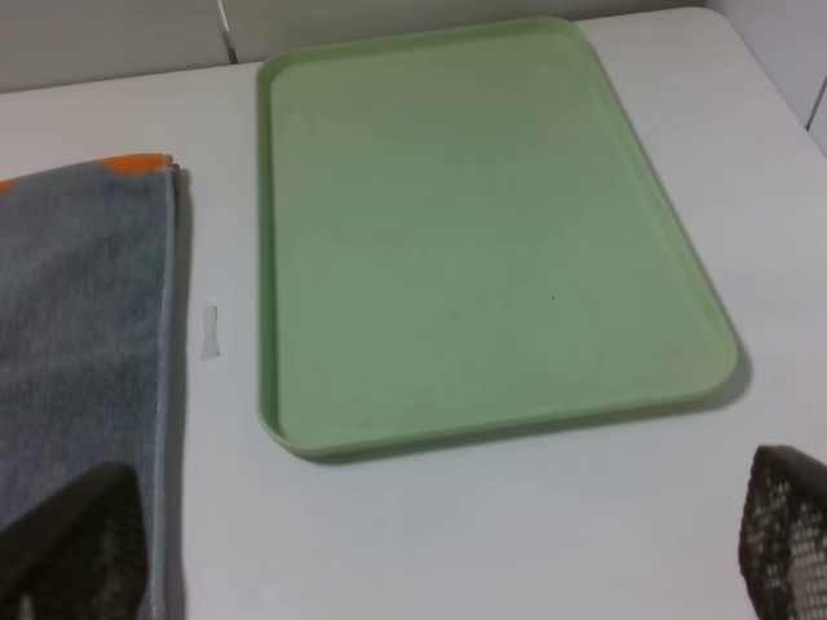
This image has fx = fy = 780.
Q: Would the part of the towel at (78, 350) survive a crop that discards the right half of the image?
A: yes
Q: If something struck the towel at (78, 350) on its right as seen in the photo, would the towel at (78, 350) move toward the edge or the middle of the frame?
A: the edge
